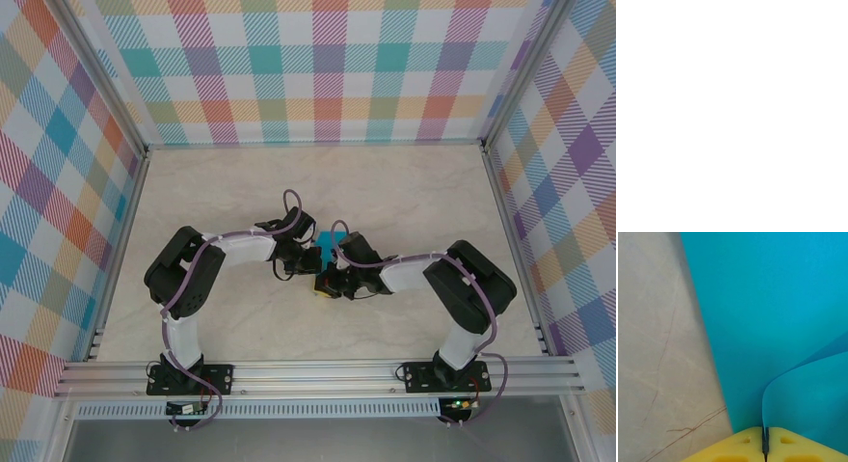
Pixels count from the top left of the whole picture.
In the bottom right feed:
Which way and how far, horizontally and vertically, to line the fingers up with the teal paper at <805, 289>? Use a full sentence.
In the wrist camera view, aligning the jaws with the teal paper at <805, 289> takes a move of 0.014 m right and 0.052 m up.
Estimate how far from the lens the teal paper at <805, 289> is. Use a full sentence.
The distance from the camera to the teal paper at <805, 289> is 0.086 m.
